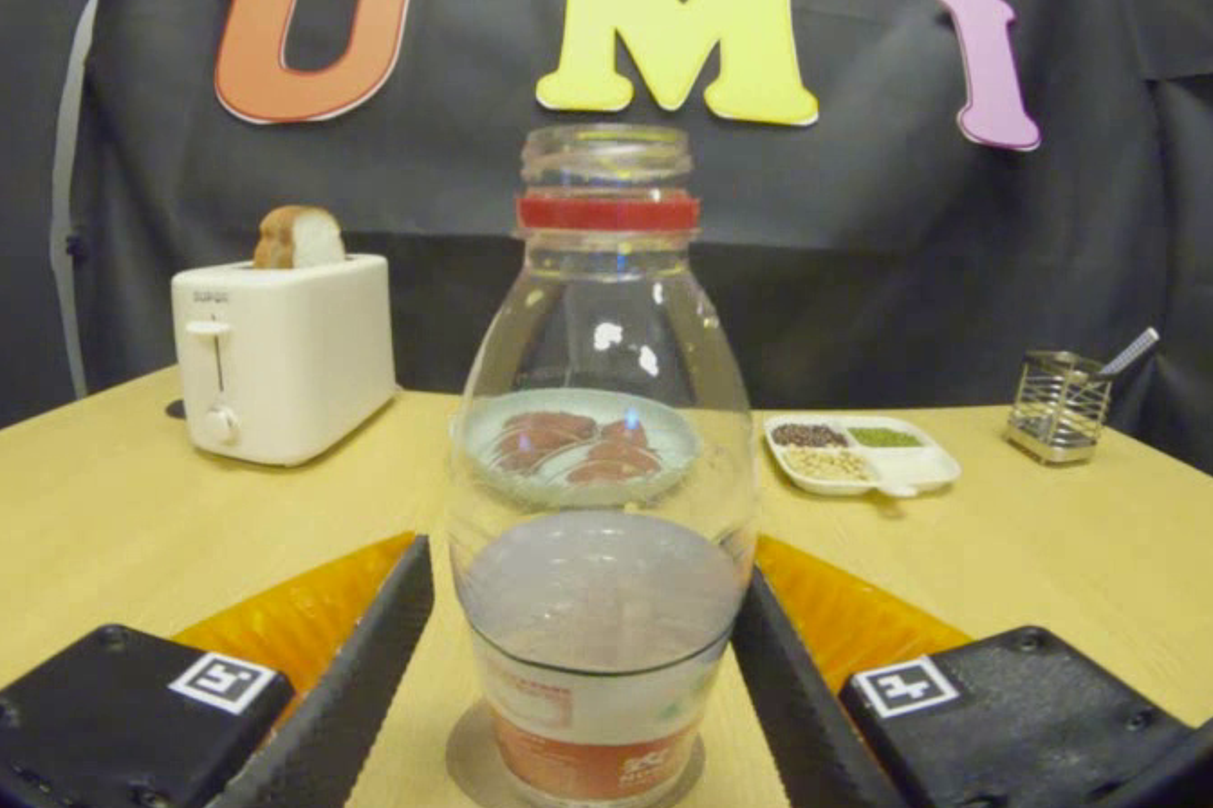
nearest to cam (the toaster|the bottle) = the bottle
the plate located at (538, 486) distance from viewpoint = 3.7 inches
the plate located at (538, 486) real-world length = 1.6 inches
